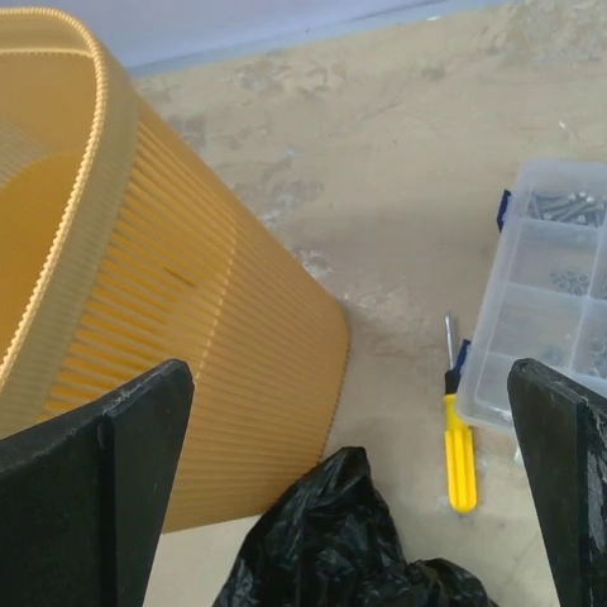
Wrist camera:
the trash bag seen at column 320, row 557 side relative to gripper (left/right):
left
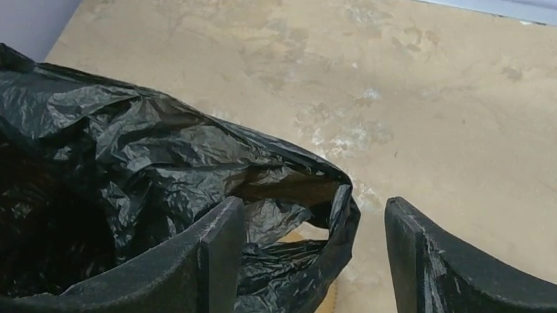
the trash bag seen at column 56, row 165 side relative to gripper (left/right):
left
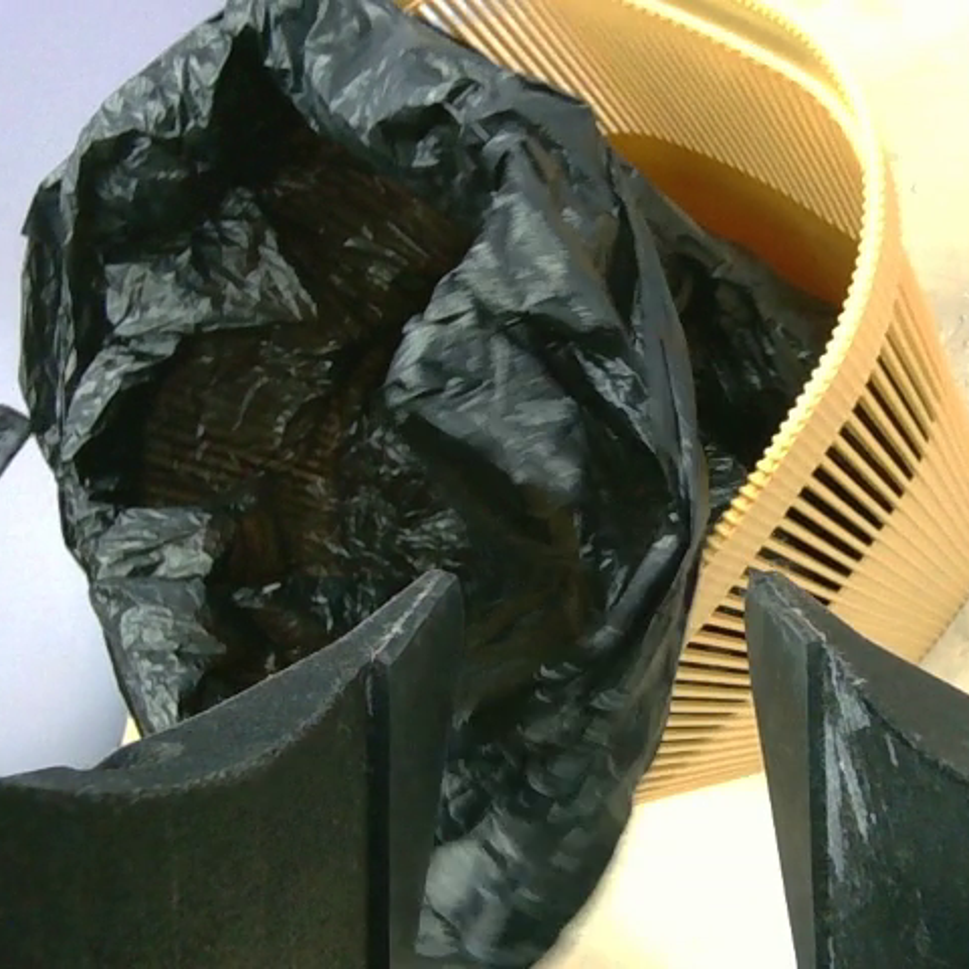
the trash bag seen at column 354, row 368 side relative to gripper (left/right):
left
